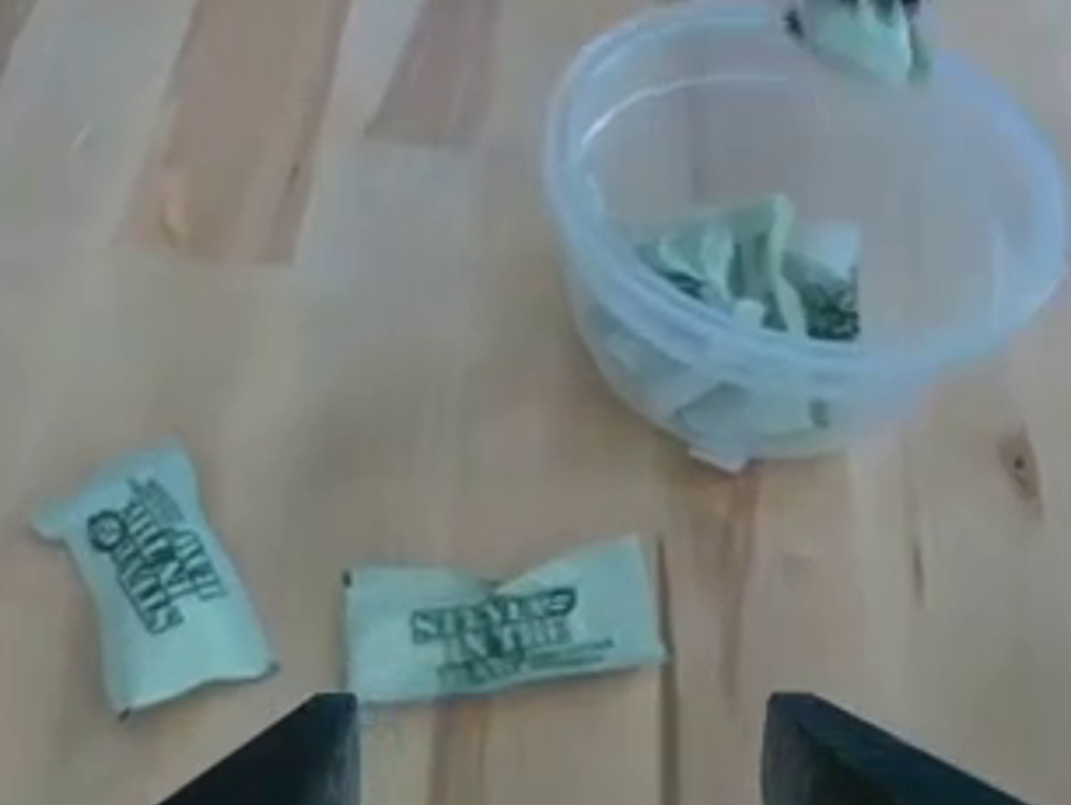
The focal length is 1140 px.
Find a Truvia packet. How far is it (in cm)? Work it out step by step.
Pixel: (180, 631)
Endpoints: (96, 608), (225, 553)
Size in pixels = sqrt((225 - 96)**2 + (608 - 553)**2) = 140 px
Physical size ~ 2.6 cm
Depth = focal length * physical size / size in pixels = 1140 * 2.6 / 140 = 21.2 cm
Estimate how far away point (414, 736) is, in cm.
21.4
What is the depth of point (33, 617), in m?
0.220
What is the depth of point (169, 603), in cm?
21.5
